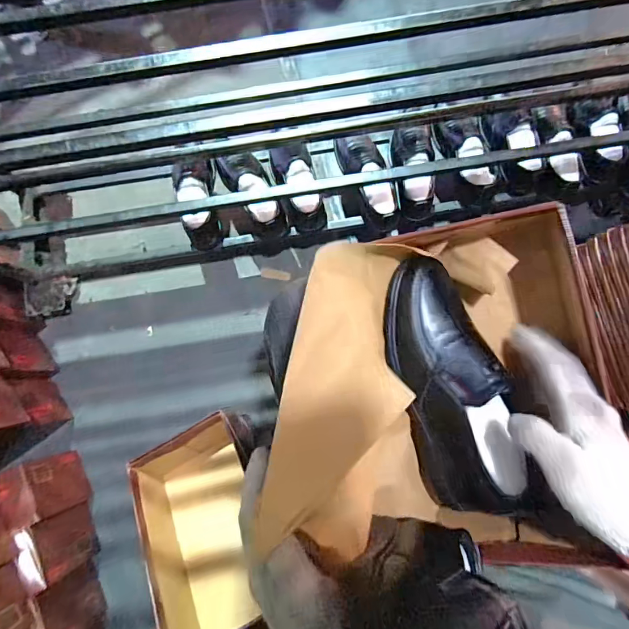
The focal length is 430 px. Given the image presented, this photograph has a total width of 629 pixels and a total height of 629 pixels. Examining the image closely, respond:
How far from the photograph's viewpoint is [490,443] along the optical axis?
16.69 inches

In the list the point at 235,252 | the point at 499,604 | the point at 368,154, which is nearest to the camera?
the point at 499,604

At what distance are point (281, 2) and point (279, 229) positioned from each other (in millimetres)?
802

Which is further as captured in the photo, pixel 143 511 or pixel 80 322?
pixel 80 322

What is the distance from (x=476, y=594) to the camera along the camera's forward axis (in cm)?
29.5

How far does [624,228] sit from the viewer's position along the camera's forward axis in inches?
29.42

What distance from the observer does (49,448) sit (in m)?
1.026

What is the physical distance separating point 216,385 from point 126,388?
0.738 ft

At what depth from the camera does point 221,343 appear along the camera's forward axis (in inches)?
45.61

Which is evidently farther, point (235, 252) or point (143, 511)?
point (235, 252)

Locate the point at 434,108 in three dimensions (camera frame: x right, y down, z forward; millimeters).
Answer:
(284, -487, 969)

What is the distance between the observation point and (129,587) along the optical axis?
3.508 ft

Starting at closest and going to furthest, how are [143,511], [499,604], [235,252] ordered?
[499,604] < [143,511] < [235,252]

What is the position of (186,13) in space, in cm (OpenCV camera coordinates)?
(-38.3, -90.4, 123.3)

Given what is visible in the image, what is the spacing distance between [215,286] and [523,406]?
2.813 feet

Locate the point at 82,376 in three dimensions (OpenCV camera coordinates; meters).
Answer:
(-0.581, 0.150, 1.126)

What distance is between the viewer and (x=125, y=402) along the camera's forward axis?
44.59 inches

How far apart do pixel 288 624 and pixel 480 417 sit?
23.8 centimetres

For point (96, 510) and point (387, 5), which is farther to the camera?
point (387, 5)

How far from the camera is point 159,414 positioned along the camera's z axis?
44.99 inches

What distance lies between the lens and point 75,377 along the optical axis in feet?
3.688

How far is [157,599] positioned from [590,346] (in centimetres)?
94.3

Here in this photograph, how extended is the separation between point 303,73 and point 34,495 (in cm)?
120.8
